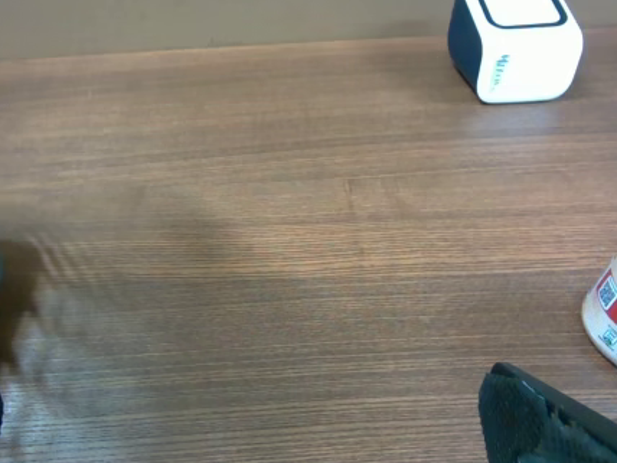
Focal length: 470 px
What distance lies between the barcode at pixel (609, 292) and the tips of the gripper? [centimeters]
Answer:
23.5cm
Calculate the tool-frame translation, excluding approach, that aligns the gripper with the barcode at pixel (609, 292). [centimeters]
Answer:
right by 18.7cm / down by 6.2cm
